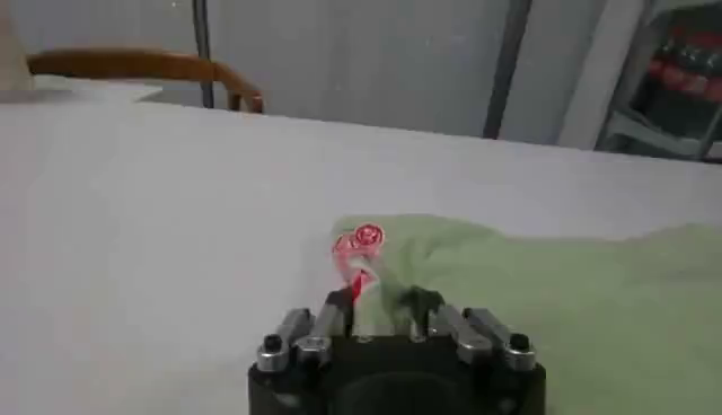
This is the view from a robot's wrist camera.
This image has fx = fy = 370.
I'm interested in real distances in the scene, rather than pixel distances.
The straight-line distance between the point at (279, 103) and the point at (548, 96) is 1.13 metres.
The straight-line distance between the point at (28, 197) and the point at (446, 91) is 1.50 metres.
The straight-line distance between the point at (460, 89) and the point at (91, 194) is 1.49 metres.
